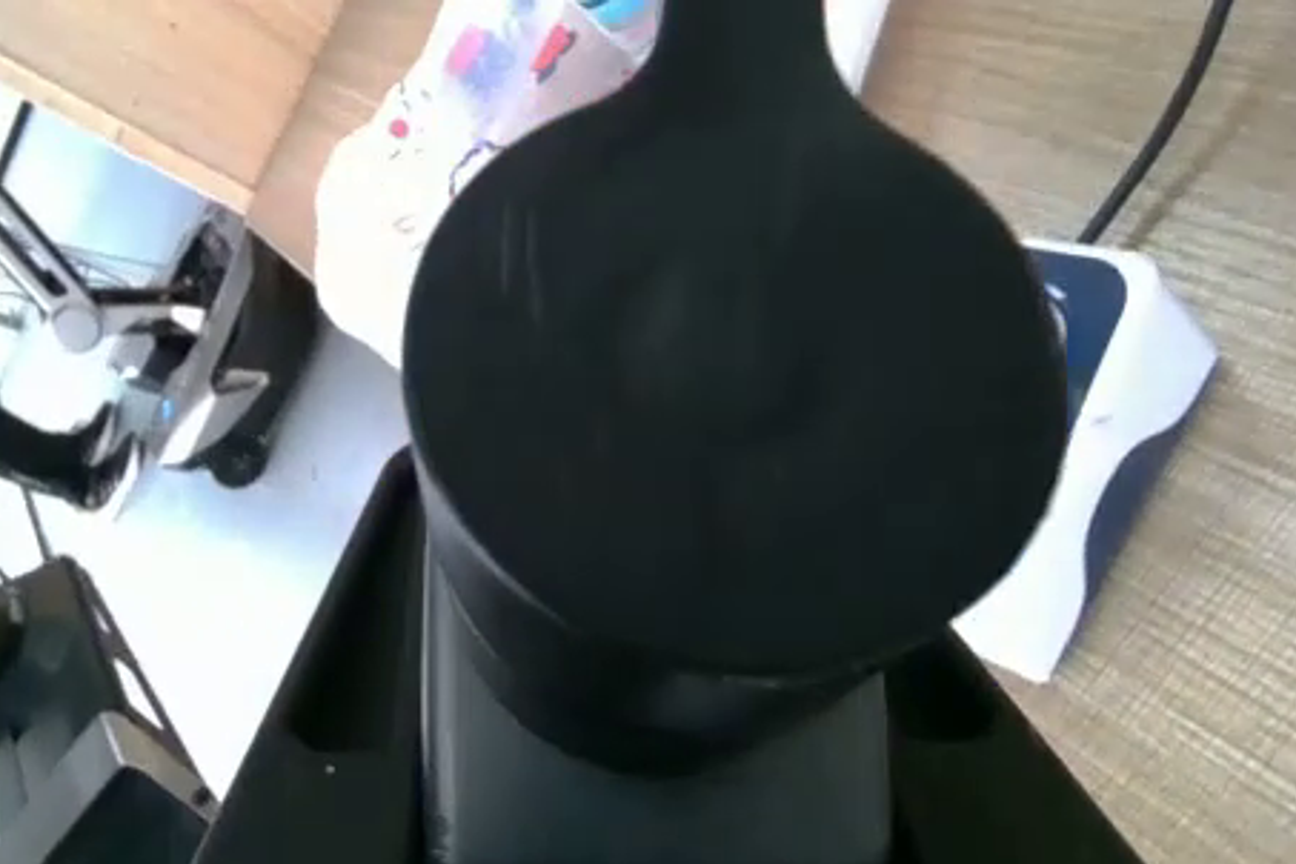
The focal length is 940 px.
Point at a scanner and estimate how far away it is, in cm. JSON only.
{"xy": [1117, 430], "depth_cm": 23.9}
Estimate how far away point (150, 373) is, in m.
1.950
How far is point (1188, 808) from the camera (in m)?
0.246
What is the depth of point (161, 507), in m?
2.324
